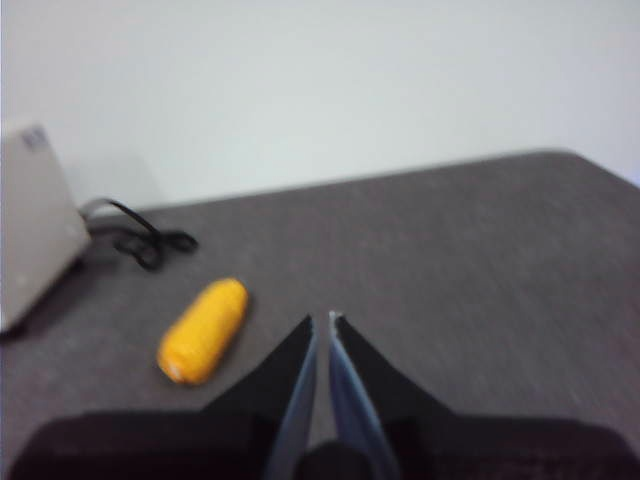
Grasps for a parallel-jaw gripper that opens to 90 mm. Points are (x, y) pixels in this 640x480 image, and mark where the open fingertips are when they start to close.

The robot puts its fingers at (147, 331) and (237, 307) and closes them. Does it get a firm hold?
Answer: No

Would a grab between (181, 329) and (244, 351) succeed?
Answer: Yes

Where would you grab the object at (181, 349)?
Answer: [[143, 381], [247, 348]]

